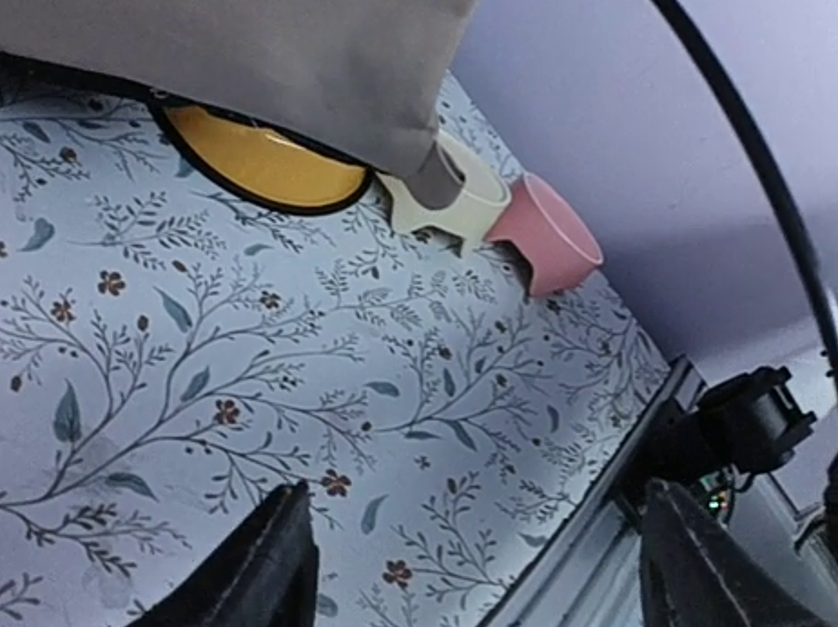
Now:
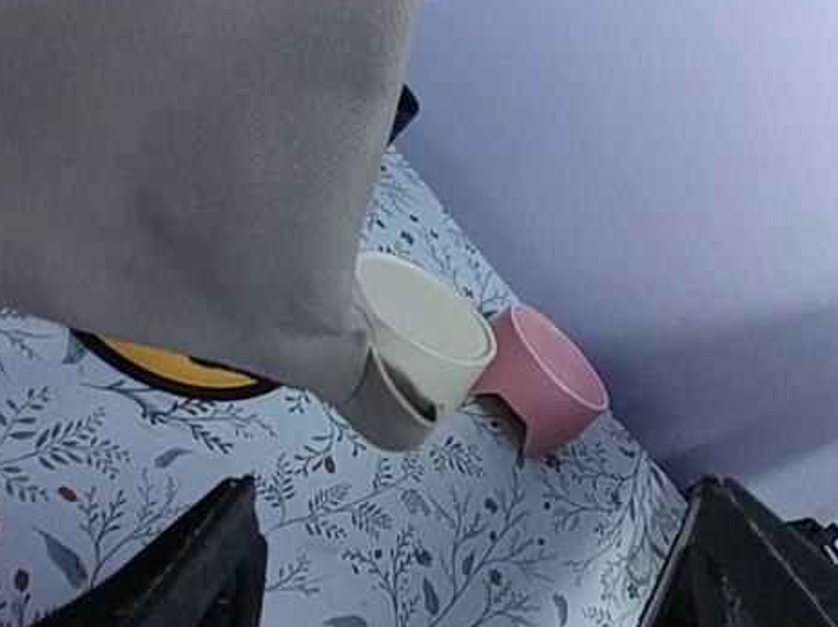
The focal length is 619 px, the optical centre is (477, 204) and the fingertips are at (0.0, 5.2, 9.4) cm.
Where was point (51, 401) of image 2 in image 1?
[168, 201]
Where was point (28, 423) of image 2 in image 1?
[150, 215]
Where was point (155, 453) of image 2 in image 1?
[244, 245]
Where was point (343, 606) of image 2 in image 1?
[381, 374]
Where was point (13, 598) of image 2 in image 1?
[136, 336]
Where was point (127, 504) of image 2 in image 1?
[224, 278]
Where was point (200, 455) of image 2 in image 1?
[278, 251]
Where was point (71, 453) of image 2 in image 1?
[183, 239]
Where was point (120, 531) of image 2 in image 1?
[218, 296]
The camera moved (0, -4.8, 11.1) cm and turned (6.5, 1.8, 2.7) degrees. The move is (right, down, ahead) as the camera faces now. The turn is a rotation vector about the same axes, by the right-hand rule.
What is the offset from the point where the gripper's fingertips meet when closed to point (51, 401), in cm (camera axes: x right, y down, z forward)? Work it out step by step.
Same point in image 1: (168, 201)
Lens distortion: too large to triangulate
Depth ~ 24.3 cm
Right of the camera ~ -20.8 cm
Down from the camera ~ 9.6 cm
From the fingertips = (right, down, depth) - fingertips = (-20.8, 9.6, 24.3) - (0.0, 5.2, 9.4) = (-20.8, 4.4, 14.9) cm
Would closing now pinch that exact spot? no
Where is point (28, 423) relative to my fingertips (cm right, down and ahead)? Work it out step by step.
Same point in image 1: (150, 215)
Lens distortion: too large to triangulate
Depth ~ 22.5 cm
Right of the camera ~ -21.0 cm
Down from the camera ~ 10.3 cm
From the fingertips = (right, down, depth) - fingertips = (-21.0, 10.3, 22.5) - (0.0, 5.2, 9.4) = (-21.0, 5.1, 13.1) cm
Would closing now pinch that exact spot? no
